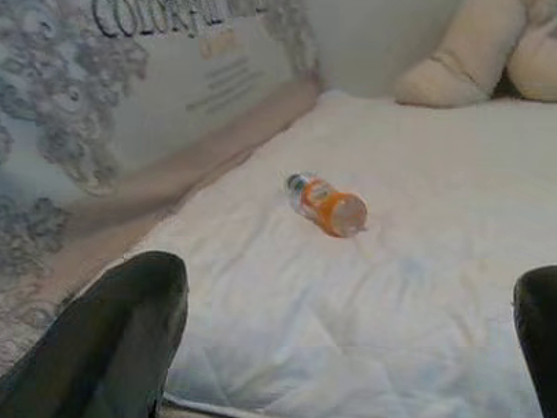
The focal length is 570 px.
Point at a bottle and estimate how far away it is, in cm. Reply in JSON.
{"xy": [337, 212], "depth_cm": 72.9}
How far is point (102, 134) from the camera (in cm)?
77.5
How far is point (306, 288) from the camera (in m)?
0.631
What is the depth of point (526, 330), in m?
0.098
